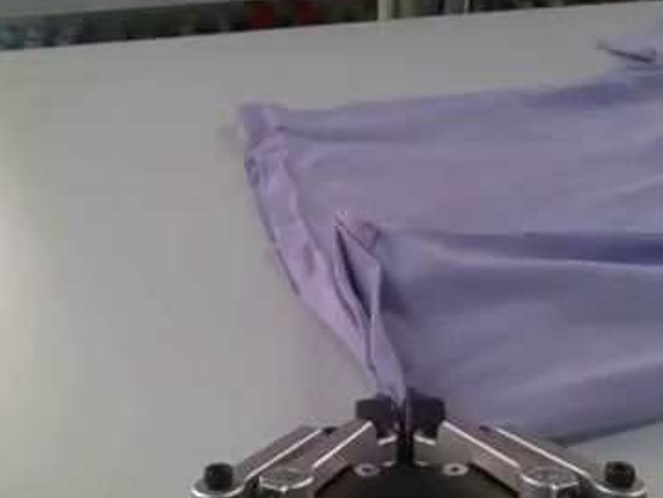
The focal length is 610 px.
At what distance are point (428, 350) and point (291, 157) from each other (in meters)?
0.168

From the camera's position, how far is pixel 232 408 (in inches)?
9.55

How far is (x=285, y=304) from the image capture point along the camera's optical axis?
290 mm

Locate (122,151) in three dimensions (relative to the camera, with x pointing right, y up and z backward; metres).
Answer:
(-0.139, 0.064, -0.412)

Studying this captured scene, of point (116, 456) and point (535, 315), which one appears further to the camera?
point (535, 315)

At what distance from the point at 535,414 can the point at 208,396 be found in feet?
0.439

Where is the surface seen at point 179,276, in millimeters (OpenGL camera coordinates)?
(-76, -14, -309)

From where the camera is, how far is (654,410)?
0.244 meters

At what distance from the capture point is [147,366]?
0.263 m

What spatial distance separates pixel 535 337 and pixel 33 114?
0.391m

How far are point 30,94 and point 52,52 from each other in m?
0.087

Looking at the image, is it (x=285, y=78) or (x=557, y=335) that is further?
(x=285, y=78)

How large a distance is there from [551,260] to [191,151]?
0.243 meters

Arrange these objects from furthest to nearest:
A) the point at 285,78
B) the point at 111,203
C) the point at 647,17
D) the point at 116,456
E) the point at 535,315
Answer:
the point at 647,17, the point at 285,78, the point at 111,203, the point at 535,315, the point at 116,456

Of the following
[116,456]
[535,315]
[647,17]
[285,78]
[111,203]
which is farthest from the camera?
[647,17]

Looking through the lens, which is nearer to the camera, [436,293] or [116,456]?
[116,456]

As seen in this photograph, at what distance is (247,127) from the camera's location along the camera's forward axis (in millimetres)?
412

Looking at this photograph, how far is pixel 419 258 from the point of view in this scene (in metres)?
0.280

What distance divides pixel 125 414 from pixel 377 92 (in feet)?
1.042

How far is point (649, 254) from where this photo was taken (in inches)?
11.53

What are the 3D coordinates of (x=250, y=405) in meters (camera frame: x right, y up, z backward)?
(-0.032, -0.063, -0.244)

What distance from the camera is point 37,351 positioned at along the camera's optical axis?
0.273m

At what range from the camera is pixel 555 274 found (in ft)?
0.908
